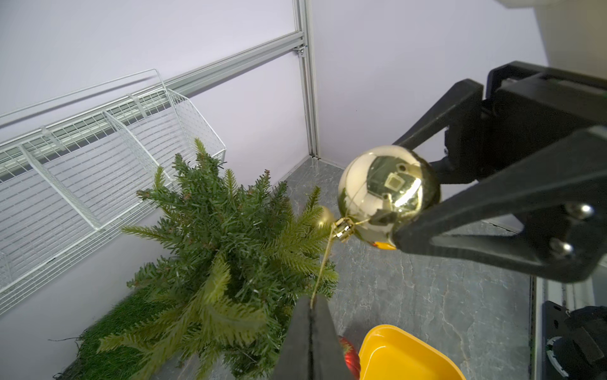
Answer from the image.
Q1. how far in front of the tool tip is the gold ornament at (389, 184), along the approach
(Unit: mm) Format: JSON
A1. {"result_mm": 31}

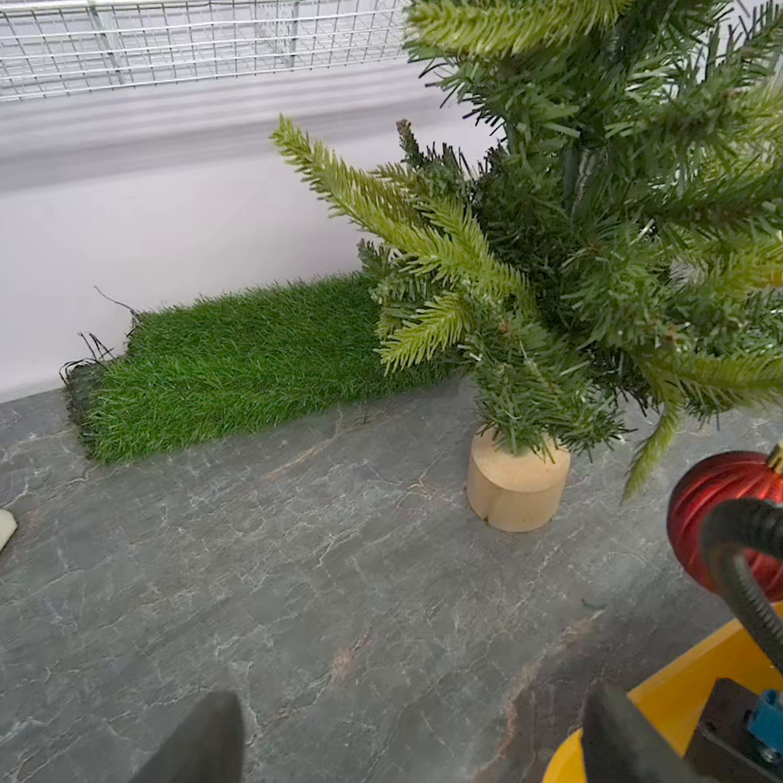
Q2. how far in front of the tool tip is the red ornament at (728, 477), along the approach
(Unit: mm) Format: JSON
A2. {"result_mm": 127}

